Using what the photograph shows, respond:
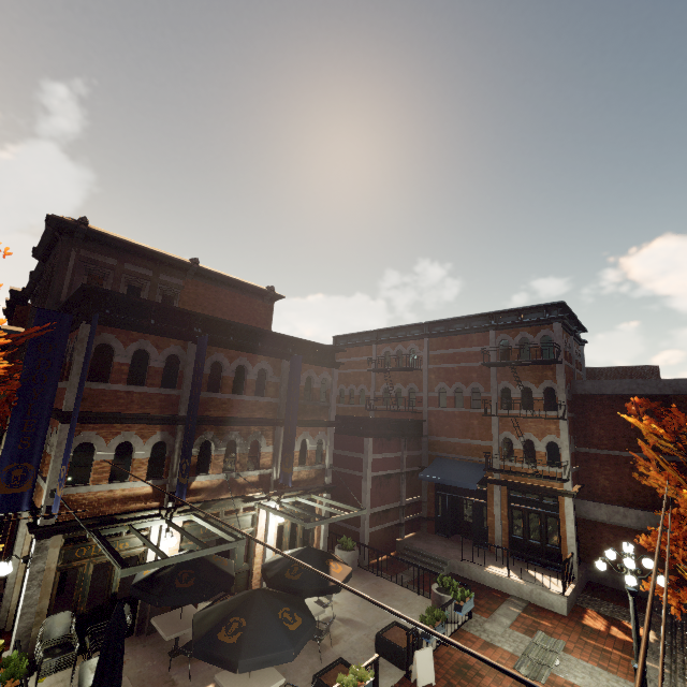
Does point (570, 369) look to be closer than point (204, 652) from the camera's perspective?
No

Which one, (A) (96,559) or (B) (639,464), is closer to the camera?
(A) (96,559)

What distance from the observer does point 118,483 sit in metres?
9.94

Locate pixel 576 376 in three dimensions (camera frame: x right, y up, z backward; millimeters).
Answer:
(13031, -1827, -19172)

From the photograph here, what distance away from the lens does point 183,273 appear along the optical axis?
61.2ft

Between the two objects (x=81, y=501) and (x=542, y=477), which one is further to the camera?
(x=542, y=477)

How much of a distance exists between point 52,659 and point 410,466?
607 inches

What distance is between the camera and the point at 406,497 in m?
18.6

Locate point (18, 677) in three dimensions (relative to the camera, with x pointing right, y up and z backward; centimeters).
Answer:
(-664, -684, -703)

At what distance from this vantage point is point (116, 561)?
300 inches

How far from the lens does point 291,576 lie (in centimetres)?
963

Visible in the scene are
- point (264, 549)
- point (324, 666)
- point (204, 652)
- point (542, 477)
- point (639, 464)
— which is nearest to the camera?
point (204, 652)

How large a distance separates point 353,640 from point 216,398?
8763mm

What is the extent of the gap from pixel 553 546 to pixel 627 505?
392 cm

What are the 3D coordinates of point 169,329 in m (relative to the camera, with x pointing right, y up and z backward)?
(-5.72, 0.48, -11.27)

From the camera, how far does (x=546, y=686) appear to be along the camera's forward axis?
905cm

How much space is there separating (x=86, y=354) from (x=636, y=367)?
85.7ft

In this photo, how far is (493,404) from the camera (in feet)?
58.1

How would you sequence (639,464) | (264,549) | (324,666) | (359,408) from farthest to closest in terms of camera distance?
(359,408), (264,549), (639,464), (324,666)

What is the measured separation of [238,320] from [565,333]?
1812cm

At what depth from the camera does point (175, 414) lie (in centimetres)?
1117

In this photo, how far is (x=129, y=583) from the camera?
1284 cm

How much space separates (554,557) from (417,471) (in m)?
7.11
